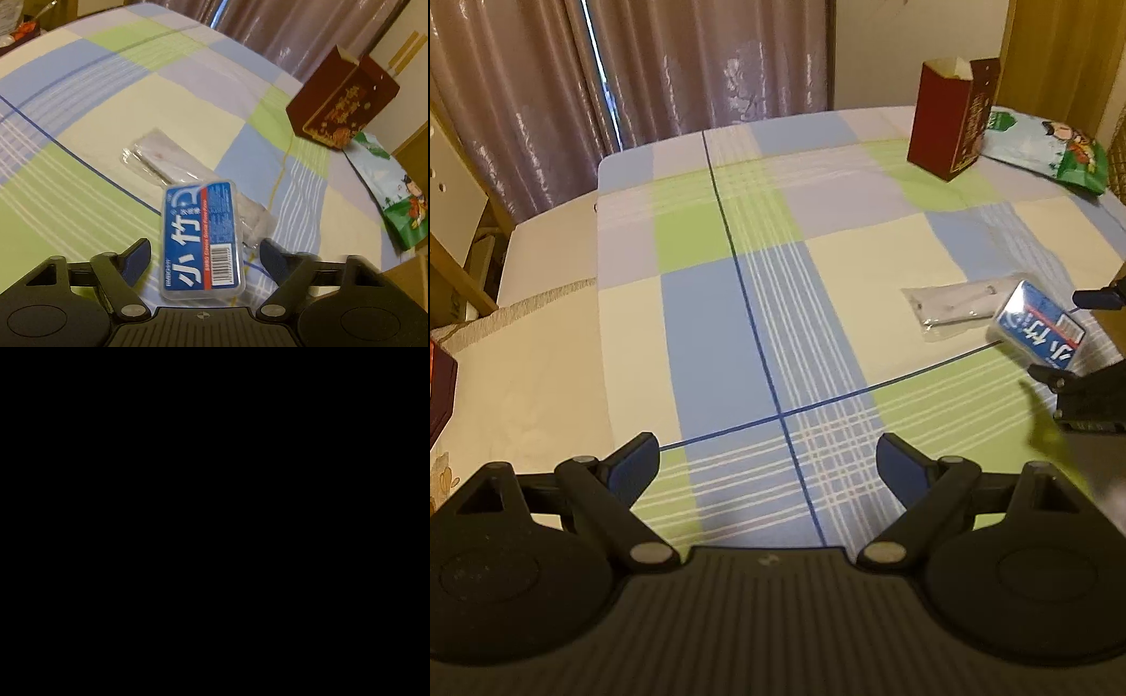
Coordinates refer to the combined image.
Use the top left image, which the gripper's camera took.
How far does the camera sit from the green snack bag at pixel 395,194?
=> 32.1 centimeters
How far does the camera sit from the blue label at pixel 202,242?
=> 13.6 centimeters
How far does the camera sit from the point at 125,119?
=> 22.3 centimeters
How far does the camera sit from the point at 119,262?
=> 9.1 centimeters
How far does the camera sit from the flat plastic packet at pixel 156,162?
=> 20.8 centimeters
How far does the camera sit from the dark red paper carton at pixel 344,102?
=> 28.9 centimeters
